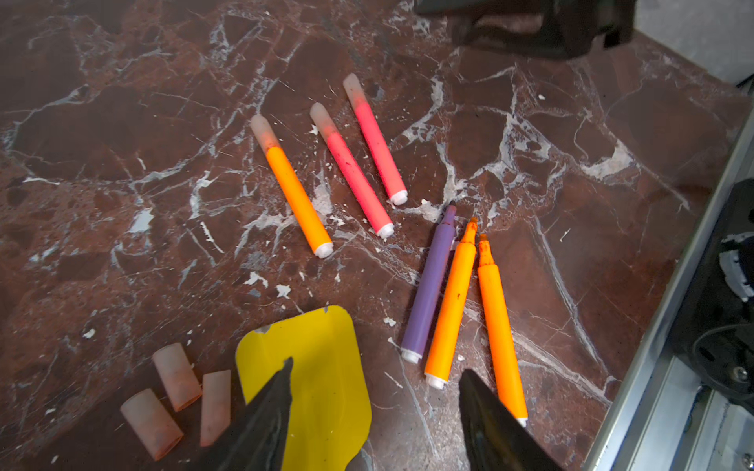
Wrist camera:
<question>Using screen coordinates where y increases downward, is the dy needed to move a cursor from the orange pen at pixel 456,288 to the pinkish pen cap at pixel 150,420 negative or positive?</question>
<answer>positive</answer>
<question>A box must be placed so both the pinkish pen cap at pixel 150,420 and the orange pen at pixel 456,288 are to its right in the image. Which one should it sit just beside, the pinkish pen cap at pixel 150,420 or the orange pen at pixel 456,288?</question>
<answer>the pinkish pen cap</answer>
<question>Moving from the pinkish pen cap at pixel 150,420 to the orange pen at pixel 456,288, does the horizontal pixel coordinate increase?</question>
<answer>yes</answer>
